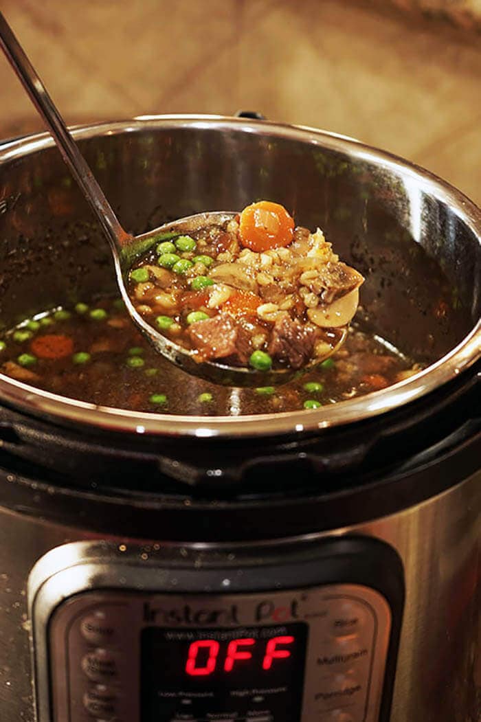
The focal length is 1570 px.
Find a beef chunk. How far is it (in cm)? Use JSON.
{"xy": [292, 341], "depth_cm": 66.6}
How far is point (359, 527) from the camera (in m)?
0.565
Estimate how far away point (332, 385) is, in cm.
77.8
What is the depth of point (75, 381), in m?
0.771
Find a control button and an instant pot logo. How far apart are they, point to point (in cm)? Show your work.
Control button: at (343, 655), depth ≈ 58.4 cm
Instant pot logo: at (222, 613), depth ≈ 56.4 cm
Offset across the image ≈ 4.9 cm
Depth offset = 58.4 - 56.4 = 2.0 cm
Straight-line distance = √(offset across the image² + depth offset²) = √(4.9² + 2.0²) = 5.3 cm
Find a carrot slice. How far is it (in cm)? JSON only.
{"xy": [265, 227], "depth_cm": 73.4}
